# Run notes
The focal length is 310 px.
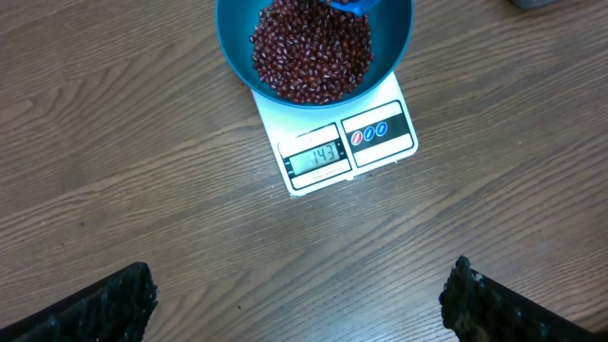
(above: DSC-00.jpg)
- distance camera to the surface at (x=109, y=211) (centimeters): 35.8
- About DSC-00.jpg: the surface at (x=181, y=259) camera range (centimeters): 35.4
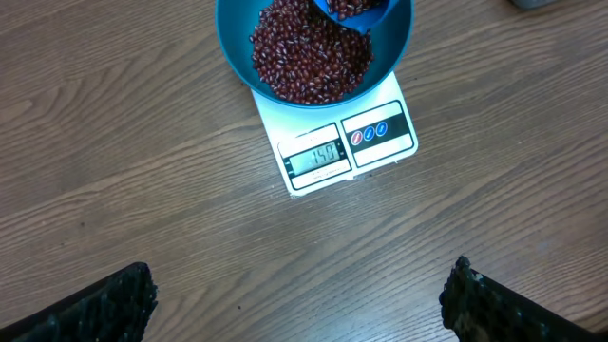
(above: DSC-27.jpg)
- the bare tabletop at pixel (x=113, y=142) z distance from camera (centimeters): 36.2
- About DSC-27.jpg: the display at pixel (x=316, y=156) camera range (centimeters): 33.9
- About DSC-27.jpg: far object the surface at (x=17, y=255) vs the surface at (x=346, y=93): surface at (x=17, y=255)
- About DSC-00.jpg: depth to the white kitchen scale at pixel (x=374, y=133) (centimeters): 33.7
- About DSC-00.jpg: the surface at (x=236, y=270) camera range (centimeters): 35.3
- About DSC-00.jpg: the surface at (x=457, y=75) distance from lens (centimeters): 35.6
